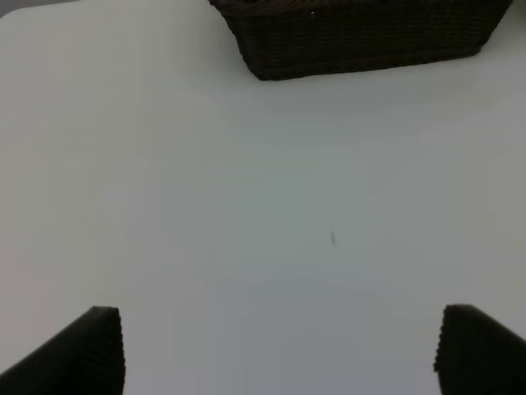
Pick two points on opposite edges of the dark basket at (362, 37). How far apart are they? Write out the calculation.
Actual size ≈ 24.0 cm
Edges: (236, 40), (487, 40)
Size in the image = 487 - 236 = 251 px
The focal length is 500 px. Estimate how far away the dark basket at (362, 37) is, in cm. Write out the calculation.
Depth = focal length * actual size / size in the image = 500 * 24.0 / 251 = 47.8 cm
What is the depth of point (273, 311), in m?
0.366
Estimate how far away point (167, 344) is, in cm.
35.7
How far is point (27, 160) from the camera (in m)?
0.465
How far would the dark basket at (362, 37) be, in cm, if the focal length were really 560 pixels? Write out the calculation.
Depth = focal length * actual size / size in the image = 560 * 24.0 / 251 = 53.5 cm
